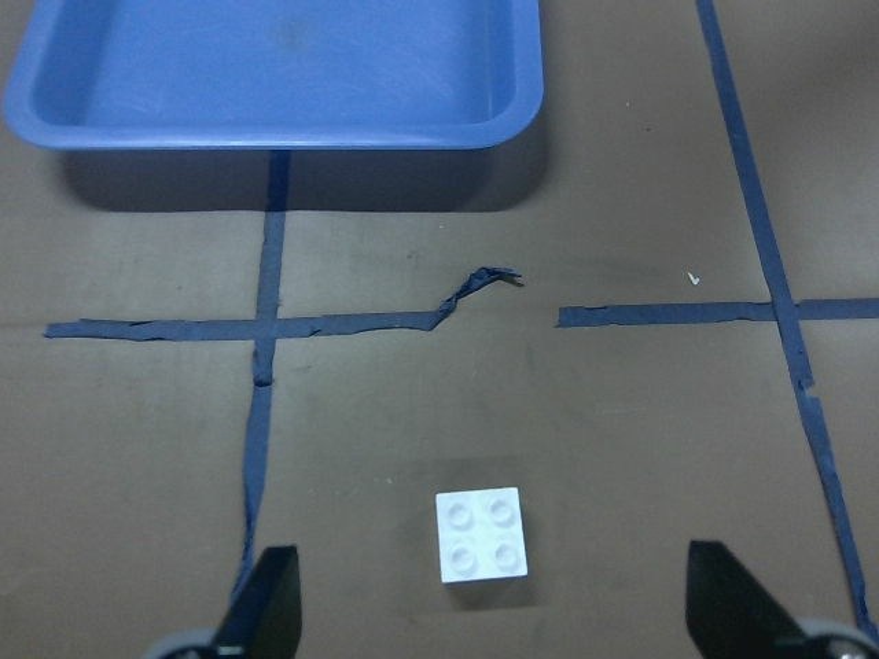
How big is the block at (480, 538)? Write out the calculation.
Actual span: about 3.0 cm
Opposite edges: (477, 490), (484, 579)
Span in pixels = sqrt((484 - 477)^2 + (579 - 490)^2) = 89 px
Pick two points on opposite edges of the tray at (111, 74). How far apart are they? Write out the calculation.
Actual span: about 25.3 cm
Opposite edges: (11, 74), (541, 74)
Span in pixels = 541 - 11 = 530 px
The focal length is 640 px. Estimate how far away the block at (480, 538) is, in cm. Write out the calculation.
Distance = focal length * actual span / span in pixels = 640 * 3.0 / 89 = 21.6 cm
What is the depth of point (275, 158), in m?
0.32
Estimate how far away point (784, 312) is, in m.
0.29
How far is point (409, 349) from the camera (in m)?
0.28
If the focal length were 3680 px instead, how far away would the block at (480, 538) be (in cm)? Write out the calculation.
Distance = focal length * actual span / span in pixels = 3680 * 3.0 / 89 = 124.0 cm
